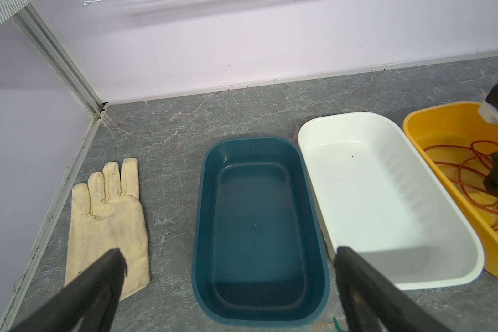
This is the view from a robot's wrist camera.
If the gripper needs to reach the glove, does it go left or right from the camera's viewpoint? Left.
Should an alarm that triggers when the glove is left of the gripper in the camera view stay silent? No.
